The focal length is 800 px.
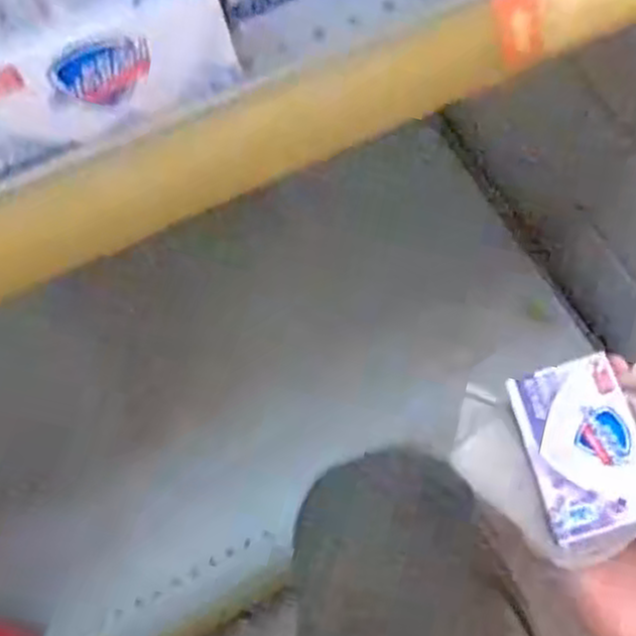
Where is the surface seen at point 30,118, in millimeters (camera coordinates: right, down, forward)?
(-98, -70, 293)

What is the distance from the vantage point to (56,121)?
29.8 cm

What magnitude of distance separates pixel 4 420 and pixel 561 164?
596mm

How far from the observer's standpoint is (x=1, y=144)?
0.296 m

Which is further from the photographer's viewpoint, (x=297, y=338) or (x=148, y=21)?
(x=297, y=338)

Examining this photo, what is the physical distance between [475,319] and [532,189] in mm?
155

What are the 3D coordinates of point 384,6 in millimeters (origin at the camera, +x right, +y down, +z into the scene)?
(31, -140, 353)

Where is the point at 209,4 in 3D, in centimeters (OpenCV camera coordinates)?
(-3.7, -11.1, 28.8)

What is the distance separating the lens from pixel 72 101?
29.5 centimetres

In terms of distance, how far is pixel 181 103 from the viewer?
0.312 metres

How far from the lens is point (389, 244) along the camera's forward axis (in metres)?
0.850

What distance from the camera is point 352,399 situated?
2.832ft

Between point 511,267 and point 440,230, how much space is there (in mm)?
90

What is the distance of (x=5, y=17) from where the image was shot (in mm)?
280

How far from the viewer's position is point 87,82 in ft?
0.955

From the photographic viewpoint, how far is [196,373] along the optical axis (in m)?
0.829

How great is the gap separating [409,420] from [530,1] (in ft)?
1.958

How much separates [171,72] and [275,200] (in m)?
0.499

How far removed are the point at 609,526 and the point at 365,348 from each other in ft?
1.598
